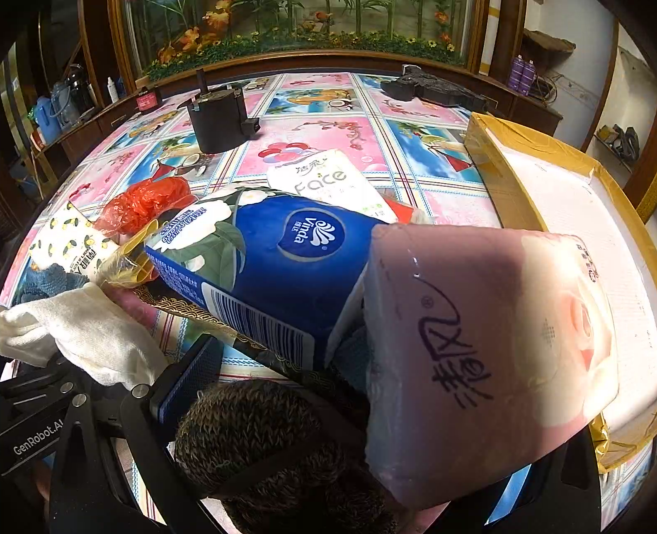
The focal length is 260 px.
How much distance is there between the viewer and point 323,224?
0.073 m

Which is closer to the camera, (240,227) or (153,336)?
(240,227)

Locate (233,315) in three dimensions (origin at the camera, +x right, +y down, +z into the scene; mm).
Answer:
(-25, 13, 64)

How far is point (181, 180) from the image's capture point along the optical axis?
150 mm

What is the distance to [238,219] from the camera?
7.5 centimetres

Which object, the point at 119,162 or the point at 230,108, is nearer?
the point at 230,108

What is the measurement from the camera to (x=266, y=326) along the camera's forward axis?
0.199ft

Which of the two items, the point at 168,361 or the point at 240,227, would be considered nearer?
the point at 240,227

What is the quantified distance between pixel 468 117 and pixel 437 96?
61 mm

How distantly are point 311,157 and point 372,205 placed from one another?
49mm

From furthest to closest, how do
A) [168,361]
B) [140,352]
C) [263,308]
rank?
[168,361] > [140,352] > [263,308]

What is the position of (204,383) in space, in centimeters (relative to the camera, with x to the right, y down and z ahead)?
(-5.0, 4.7, 8.7)

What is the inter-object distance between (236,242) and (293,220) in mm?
18

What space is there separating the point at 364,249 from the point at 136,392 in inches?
3.44

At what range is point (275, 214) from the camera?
0.076 metres

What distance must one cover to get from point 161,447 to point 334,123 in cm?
30.1

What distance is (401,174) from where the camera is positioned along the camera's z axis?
0.194 metres

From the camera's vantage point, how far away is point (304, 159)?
5.35 inches

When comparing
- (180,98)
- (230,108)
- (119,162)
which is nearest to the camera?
(230,108)

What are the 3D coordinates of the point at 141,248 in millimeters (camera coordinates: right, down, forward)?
(-70, -7, 77)

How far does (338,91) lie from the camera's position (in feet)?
1.107

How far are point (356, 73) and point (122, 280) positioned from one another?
581 mm

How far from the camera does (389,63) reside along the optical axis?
2.880 feet
